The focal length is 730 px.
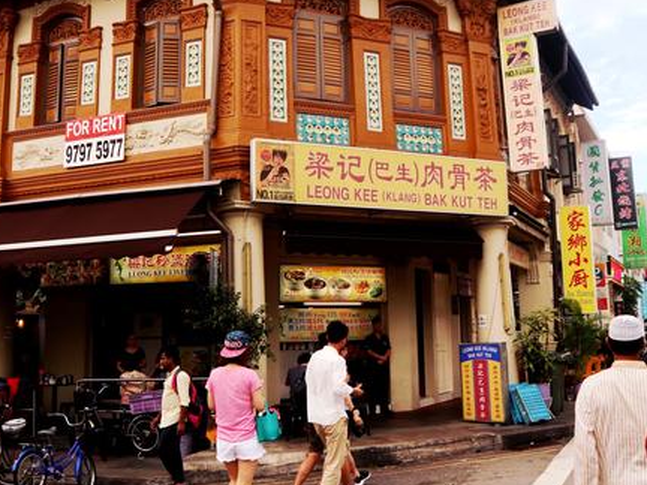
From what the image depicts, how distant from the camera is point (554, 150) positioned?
785 inches

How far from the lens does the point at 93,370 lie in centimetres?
1424

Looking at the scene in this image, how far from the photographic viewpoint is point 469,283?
1737cm

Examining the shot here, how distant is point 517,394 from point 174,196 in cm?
643

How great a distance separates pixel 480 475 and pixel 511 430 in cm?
264

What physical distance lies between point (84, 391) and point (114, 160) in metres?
3.76

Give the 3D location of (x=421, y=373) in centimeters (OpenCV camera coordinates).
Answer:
(206, 274, 1547)

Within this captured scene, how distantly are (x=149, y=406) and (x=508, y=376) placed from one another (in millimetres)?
5904

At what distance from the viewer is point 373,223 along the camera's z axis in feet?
42.0

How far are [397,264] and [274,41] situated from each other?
17.1ft

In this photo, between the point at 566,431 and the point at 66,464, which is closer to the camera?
the point at 66,464

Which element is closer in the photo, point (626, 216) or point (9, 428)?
point (9, 428)

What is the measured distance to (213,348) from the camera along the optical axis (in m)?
10.4

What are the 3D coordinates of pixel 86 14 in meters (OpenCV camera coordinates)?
(-4.24, -4.08, 12.76)

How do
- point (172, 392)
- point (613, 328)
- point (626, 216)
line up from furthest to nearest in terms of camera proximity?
point (626, 216) > point (172, 392) > point (613, 328)

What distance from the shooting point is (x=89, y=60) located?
12618 millimetres

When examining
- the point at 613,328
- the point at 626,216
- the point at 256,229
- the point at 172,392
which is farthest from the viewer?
the point at 626,216

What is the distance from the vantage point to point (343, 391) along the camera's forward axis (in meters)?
7.11

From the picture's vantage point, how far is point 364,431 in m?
11.4

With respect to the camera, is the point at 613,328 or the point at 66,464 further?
the point at 66,464

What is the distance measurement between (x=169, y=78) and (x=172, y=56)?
0.40 meters

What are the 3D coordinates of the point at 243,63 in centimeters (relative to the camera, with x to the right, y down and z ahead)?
(-127, -283, 1139)

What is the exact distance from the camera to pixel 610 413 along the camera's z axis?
11.4ft
